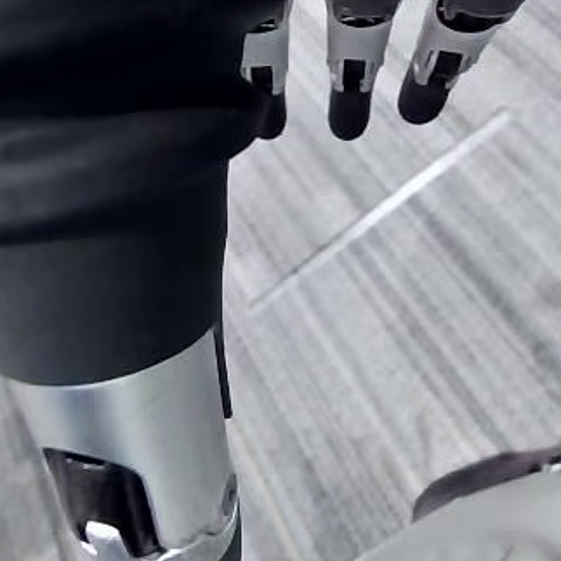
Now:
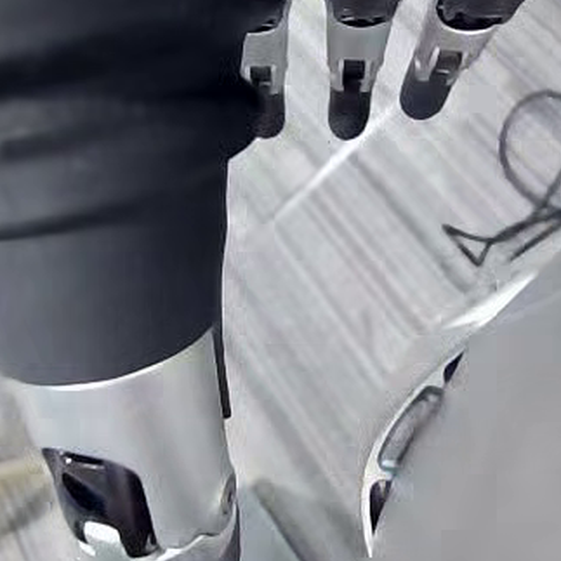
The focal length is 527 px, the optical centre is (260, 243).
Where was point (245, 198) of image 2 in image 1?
[261, 245]
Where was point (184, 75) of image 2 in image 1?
on the gripper
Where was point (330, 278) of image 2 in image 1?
[374, 364]
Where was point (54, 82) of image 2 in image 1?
on the gripper
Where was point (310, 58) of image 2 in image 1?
hidden
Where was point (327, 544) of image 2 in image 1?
out of view
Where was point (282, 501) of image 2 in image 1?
out of view
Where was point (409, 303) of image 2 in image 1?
[493, 411]
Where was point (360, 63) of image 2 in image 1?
on the gripper
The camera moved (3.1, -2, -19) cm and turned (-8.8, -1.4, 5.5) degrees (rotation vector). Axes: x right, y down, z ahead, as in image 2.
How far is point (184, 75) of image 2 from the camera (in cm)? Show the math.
Match in image 1: it moves with the camera, so can't triangulate
Estimated depth: about 5.4 cm
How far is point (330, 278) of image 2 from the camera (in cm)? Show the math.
Match in image 1: (374, 364)
Lens distortion: small
With the camera's turn undone = (374, 364) rotated by (8.8, 1.4, -5.5) degrees = (392, 270)
Parallax in x = 392 - 330 = 62 px
Pixels from centre = 392 - 260 = 132 px
Depth = (focal length * move right - pixels from centre * move ahead) / parallax = (527 * 3.1 - 132 * (-19)) / 62 = (1633.7 - (-2508)) / 62 = 4141.7 / 62 = 66.8 cm
